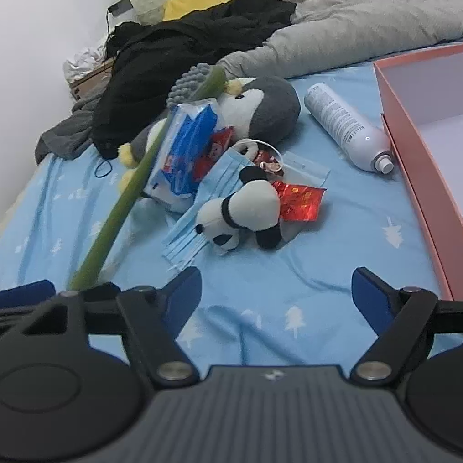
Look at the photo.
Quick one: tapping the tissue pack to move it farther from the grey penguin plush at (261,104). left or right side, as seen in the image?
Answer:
Right
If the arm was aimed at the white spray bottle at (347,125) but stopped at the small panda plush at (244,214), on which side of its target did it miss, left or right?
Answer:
Left
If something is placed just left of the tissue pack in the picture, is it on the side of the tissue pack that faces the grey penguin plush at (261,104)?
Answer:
No
